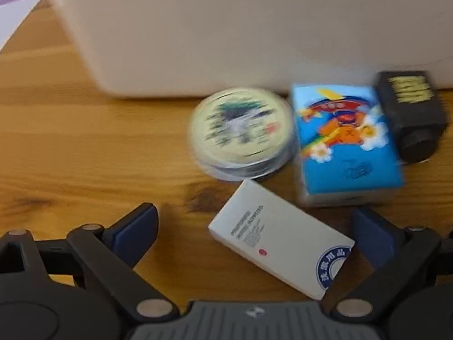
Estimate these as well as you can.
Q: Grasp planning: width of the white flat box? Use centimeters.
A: 3.1 cm.
